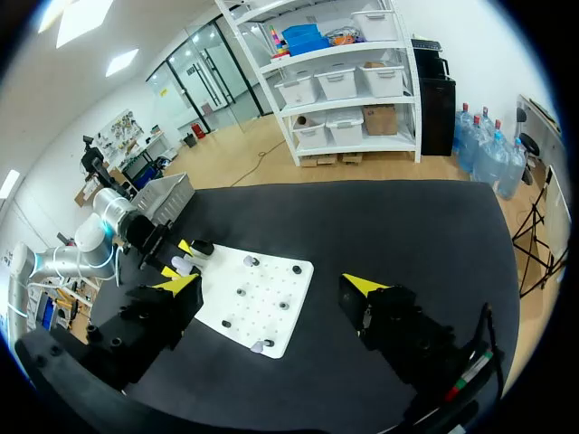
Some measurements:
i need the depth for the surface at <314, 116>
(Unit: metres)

1.47 m.

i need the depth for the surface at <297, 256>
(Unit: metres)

0.32 m.

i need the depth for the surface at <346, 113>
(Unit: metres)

1.39 m.

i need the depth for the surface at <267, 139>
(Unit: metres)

2.58 m.

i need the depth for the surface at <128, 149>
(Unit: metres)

3.24 m.

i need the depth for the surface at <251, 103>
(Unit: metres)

3.39 m.

